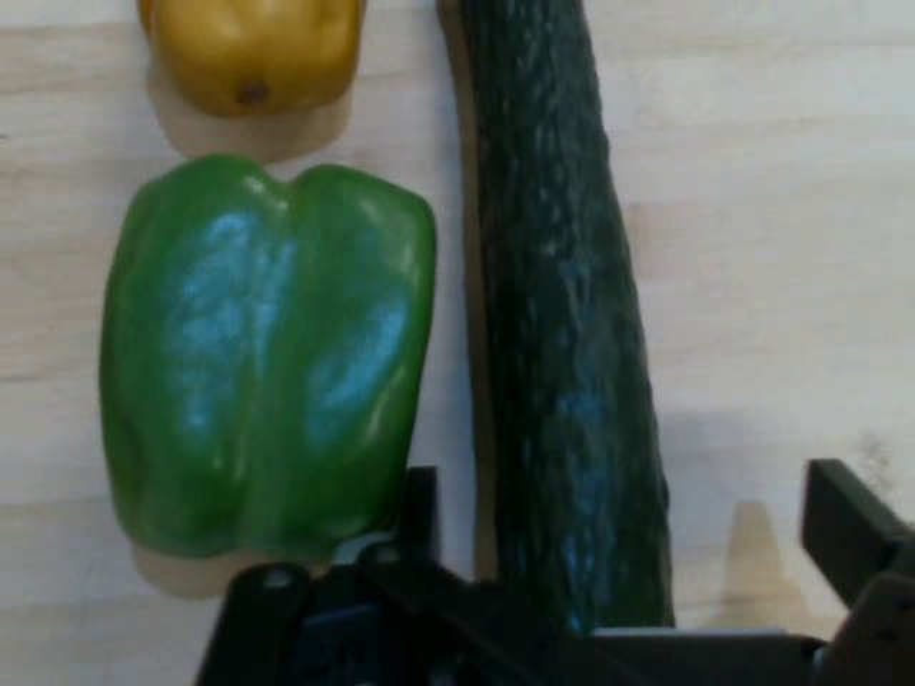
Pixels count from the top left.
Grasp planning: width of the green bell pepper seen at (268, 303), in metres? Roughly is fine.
Probably around 0.06 metres.
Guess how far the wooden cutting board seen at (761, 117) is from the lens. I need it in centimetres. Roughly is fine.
Estimated at 26 centimetres.
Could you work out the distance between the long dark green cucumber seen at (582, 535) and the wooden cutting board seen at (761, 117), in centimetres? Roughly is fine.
Roughly 15 centimetres.
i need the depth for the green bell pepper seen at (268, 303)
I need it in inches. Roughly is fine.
Depth: 6 inches.
